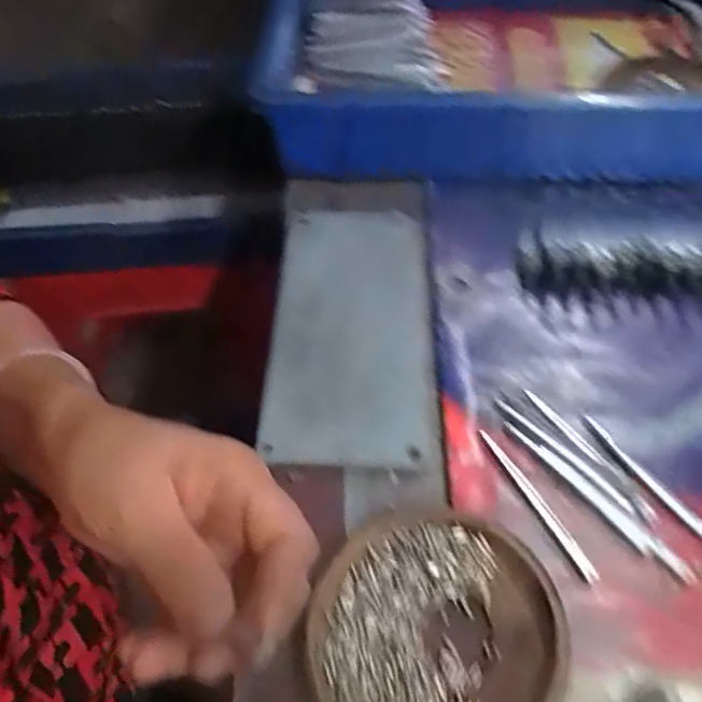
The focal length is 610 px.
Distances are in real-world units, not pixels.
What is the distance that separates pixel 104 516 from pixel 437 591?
0.158 metres

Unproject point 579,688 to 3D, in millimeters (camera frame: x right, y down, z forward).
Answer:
(102, 150, 274)

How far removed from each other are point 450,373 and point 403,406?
0.122 feet

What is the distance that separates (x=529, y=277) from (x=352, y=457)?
177 mm

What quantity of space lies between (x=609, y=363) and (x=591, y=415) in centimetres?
3.9

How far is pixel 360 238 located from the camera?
1.403 ft

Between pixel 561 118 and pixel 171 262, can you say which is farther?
pixel 171 262

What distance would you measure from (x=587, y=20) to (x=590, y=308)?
36.3 cm

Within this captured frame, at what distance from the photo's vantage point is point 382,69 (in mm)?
528

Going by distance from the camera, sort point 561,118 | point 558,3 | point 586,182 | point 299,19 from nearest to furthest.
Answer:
point 561,118, point 586,182, point 299,19, point 558,3

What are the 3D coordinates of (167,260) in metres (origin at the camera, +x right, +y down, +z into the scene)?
(-0.193, -0.096, 0.647)

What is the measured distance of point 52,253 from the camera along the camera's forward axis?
0.650 metres

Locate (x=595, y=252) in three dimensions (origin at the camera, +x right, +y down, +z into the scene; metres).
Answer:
(0.160, -0.064, 0.401)

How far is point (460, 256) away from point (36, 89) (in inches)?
26.06

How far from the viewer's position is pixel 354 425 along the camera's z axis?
1.126 ft

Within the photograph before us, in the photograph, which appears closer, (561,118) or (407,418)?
(407,418)

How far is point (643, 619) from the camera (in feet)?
0.958

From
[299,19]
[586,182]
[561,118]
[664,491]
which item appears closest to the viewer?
[664,491]

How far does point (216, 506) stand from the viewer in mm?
227

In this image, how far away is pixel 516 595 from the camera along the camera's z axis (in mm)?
288

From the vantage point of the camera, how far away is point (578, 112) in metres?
0.406

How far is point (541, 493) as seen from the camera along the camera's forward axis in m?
0.328

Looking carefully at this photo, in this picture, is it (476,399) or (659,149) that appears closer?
(476,399)
